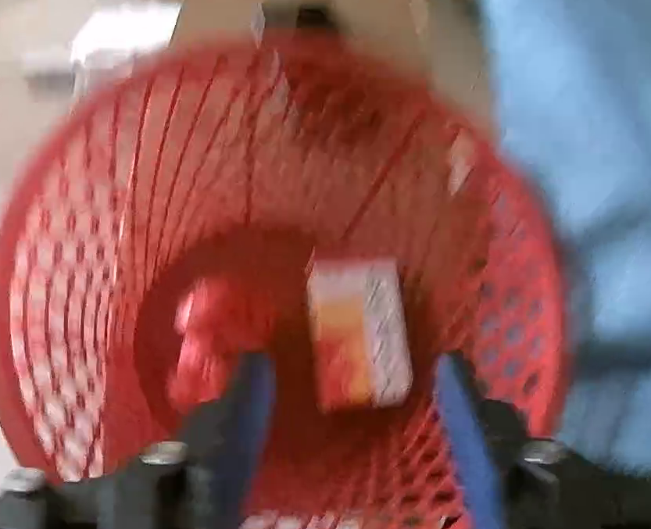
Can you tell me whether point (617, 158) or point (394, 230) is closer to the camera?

Point (617, 158).

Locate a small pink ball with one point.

Not in frame.

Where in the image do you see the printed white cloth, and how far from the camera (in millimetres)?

Not in this picture.

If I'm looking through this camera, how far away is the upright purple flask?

No upright purple flask in view.

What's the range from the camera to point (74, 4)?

~867 millimeters.

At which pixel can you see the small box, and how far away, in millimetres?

(357, 336), 254 millimeters

